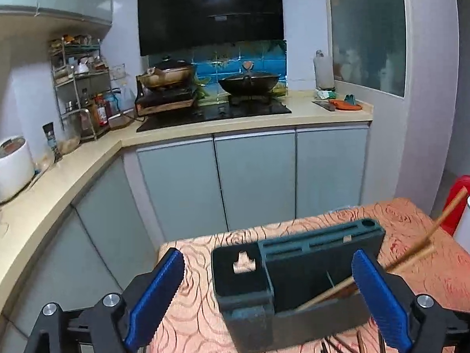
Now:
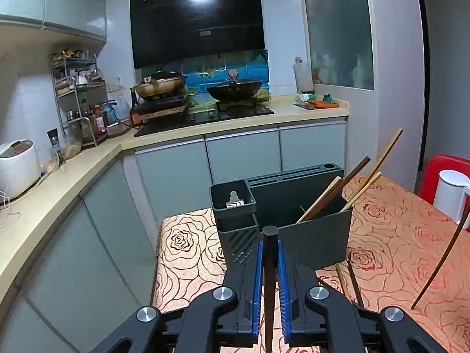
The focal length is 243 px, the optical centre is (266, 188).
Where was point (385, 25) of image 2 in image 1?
[421, 26]
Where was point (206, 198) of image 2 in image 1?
[212, 201]
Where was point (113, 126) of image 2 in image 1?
[116, 117]
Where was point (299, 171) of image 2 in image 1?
[328, 230]
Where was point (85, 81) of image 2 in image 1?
[86, 68]
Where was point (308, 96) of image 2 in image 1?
[328, 94]
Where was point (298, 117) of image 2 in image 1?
[317, 120]
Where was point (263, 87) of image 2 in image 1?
[280, 81]
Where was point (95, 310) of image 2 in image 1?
hidden
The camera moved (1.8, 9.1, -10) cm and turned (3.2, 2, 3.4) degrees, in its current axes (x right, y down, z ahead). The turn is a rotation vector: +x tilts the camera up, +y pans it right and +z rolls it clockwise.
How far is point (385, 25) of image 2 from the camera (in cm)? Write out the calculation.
Same point in image 1: (421, 26)
Lens distortion: too large to triangulate
Depth by eye ≈ 77.3 cm
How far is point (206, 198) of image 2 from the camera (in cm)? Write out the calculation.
Same point in image 1: (212, 201)
Lens distortion: small
Without the rotation = (212, 201) rotated by (-3.2, -2, -3.4) degrees = (204, 218)
Parallax in y = 218 - 198 = 20 px
Pixels from centre = 218 - 188 = 30 px
Depth = (focal length · move down - pixels from centre · move ahead) / parallax = (243 · 9.1 - 30 · (-10)) / 20 = (2211.3 - (-300)) / 20 = 2511.3 / 20 = 125.6 cm
